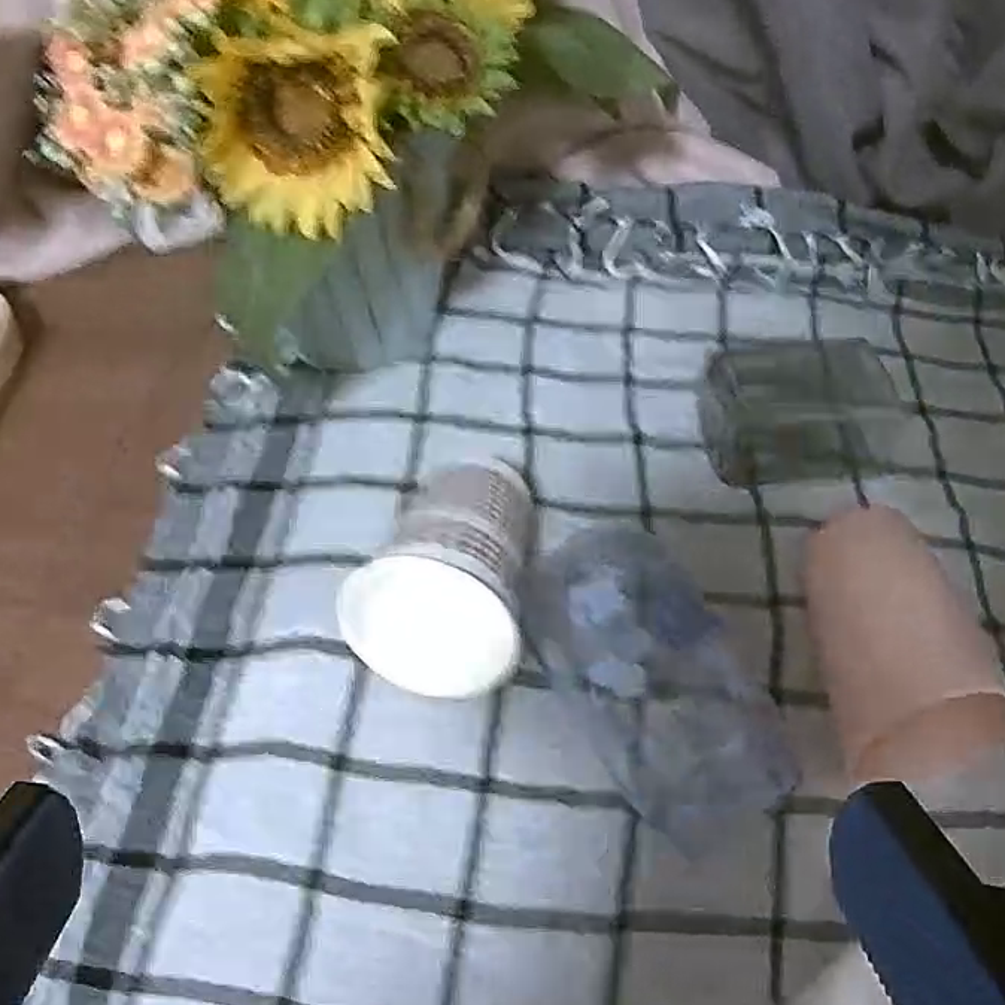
Setting something down next to the white paper cup at x=428, y=610 but not between the pink cup at x=925, y=704 and the white paper cup at x=428, y=610, which side of the white paper cup at x=428, y=610 should it go, right or left?
Answer: left
Suppose the pink cup at x=925, y=704 is to be moved into the white paper cup at x=428, y=610's column of the photo. Is the needed shift toward the right?
Answer: no
